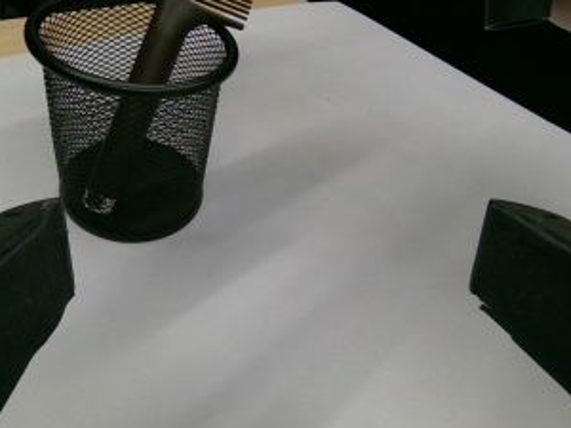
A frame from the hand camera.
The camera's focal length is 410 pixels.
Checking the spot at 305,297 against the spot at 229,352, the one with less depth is the spot at 229,352.
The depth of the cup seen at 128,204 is 7.9 inches.
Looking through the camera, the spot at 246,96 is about 13.7 inches away.
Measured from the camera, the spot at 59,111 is 6.6 inches away.
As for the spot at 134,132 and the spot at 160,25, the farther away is the spot at 160,25.
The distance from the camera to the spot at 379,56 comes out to 18.6 inches.
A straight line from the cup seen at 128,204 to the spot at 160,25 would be 3.5 inches long.
